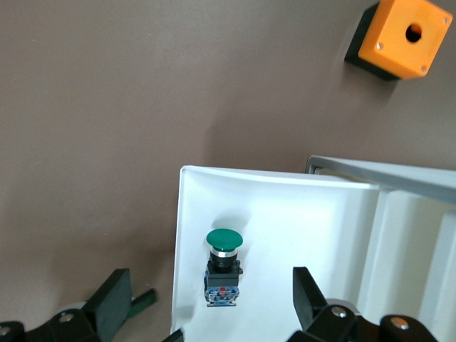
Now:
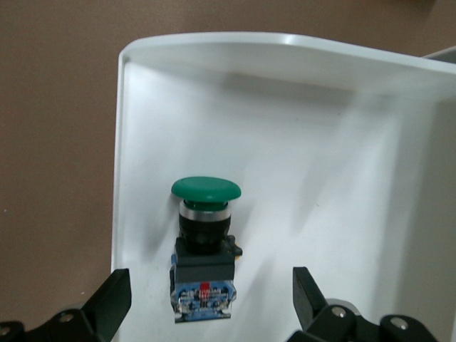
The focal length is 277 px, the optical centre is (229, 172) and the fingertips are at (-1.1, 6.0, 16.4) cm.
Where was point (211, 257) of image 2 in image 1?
[226, 274]
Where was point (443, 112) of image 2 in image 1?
[369, 194]
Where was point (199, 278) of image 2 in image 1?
[219, 284]
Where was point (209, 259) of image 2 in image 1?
[225, 275]
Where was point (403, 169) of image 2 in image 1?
[347, 223]
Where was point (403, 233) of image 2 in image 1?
[347, 260]
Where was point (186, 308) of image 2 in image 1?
[212, 299]
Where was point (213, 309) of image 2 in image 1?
[227, 301]
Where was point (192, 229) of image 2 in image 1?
[217, 260]
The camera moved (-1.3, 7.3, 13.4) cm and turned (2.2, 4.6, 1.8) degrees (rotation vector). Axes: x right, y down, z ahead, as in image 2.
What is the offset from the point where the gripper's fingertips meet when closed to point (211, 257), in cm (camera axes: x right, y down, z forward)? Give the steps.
Match in image 1: (226, 274)
Lens distortion: small, but the shift is too small to rely on once the turn is undone
Depth ≈ 14.7 cm
Right of the camera = (x - centre x) · depth / focal length = (211 - 229) · 14.7 / 277 = -1.0 cm
Down from the camera = (y - centre y) · depth / focal length = (257 - 172) · 14.7 / 277 = 4.5 cm
From the fingertips = (right, down, depth) - fingertips = (-1.0, 4.5, 14.7) - (-1.1, 6.0, 16.4) = (0.1, -1.5, -1.7) cm
Is that point where the fingertips would close? maybe
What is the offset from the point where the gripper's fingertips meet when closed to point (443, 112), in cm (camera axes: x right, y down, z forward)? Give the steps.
Match in image 1: (369, 194)
Lens distortion: small
Without the rotation = (369, 194) rotated by (-2.2, -4.6, -1.8) degrees = (343, 200)
Parallax in x = 343 - 443 = -100 px
Pixels from centre = 343 - 229 = 114 px
Depth = (focal length · move right - pixels from centre · move ahead) / parallax = (277 · (-1.3) - 114 · 13.4) / (-100) = (-360.1 - 1527.6) / (-100) = -1887.7 / (-100) = 18.9 cm
Right of the camera ≈ 14.8 cm
Down from the camera ≈ -4.1 cm
From the fingertips = (right, down, depth) - fingertips = (14.8, -4.1, 18.9) - (-1.1, 6.0, 16.4) = (15.9, -10.1, 2.5) cm
Is that point where the fingertips would close? no
